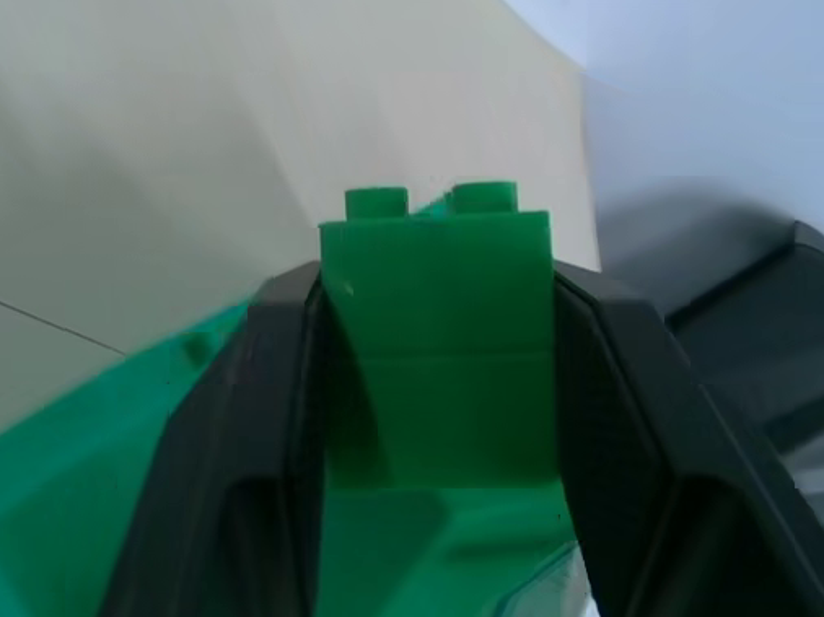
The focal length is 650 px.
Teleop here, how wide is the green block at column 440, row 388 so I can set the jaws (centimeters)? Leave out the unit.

2.6

